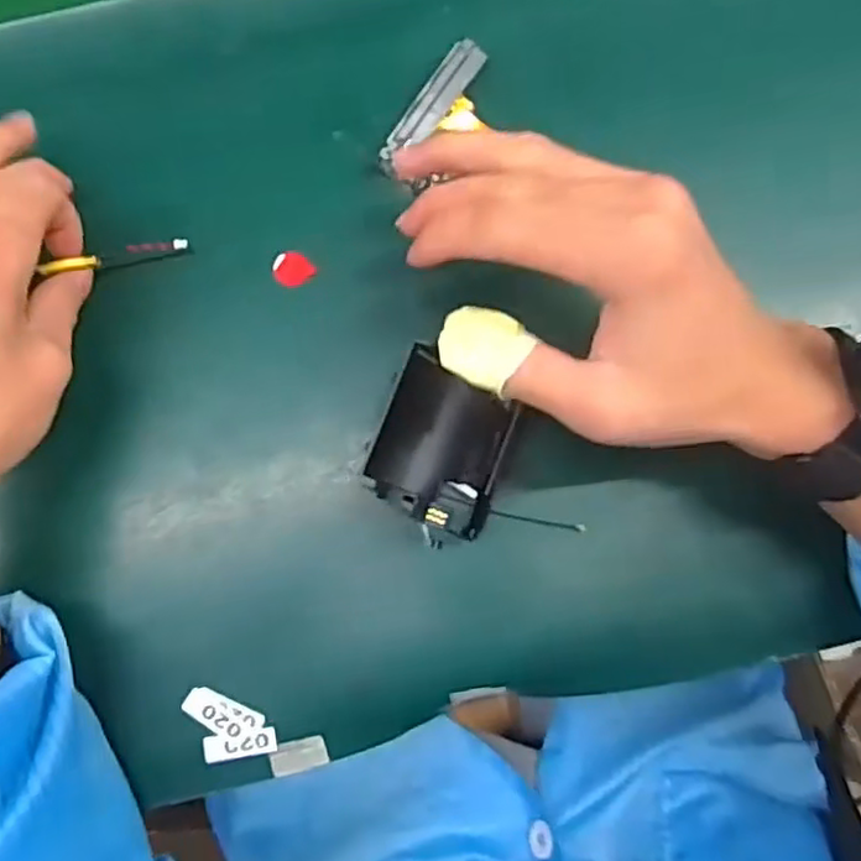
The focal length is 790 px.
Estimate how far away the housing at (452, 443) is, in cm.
33.1
